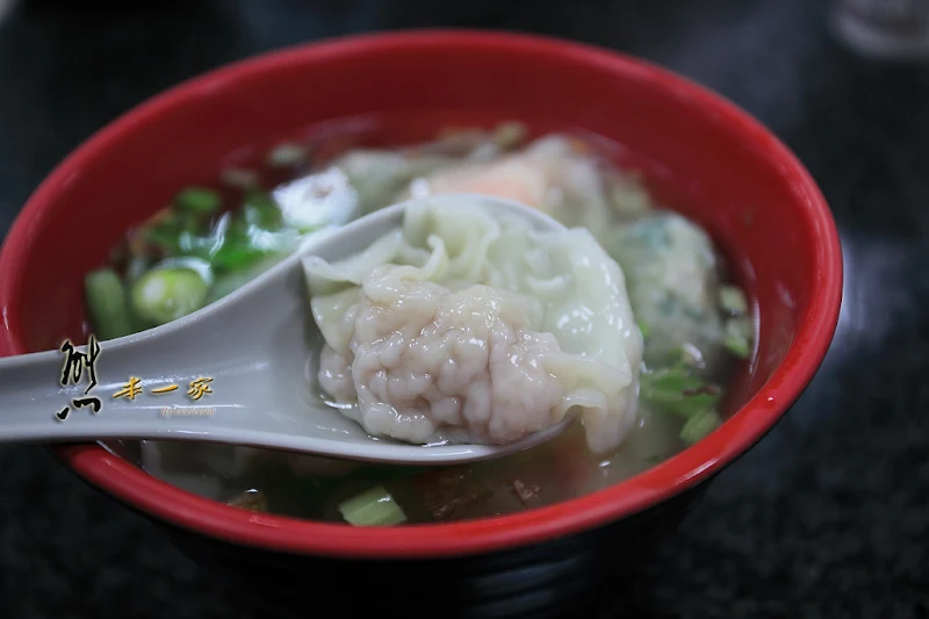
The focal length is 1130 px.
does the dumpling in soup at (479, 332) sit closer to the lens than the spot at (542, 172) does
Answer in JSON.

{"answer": true}

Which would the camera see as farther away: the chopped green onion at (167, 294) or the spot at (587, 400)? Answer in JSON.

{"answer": "chopped green onion at (167, 294)"}

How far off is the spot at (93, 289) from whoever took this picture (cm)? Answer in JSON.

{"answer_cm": 22.1}

